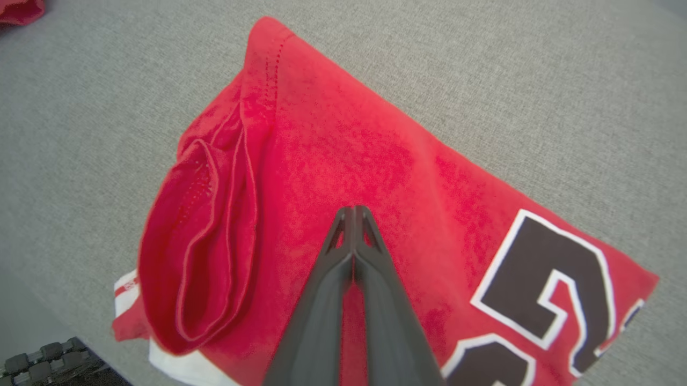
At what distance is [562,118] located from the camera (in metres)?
0.165

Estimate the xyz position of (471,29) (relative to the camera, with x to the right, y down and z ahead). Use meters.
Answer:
(0.092, -0.116, 0.186)

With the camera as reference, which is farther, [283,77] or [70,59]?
[70,59]

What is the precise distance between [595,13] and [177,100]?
324 mm

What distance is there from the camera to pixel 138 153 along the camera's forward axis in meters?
0.166

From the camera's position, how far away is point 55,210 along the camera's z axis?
0.165 m

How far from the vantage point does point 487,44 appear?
0.597ft

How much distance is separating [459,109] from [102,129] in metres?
0.234

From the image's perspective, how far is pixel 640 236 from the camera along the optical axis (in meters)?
0.145

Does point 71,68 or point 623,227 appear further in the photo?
point 71,68

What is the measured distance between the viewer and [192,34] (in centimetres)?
18.6

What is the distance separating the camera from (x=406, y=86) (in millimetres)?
171

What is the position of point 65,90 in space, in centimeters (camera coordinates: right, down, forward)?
(-20.0, -7.3, 18.0)

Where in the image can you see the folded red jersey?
[348, 145]

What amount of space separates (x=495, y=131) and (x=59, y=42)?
32.5 cm

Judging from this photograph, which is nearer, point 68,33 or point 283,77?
point 283,77

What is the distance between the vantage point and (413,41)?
18.1 cm

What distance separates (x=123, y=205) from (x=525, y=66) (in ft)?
0.909
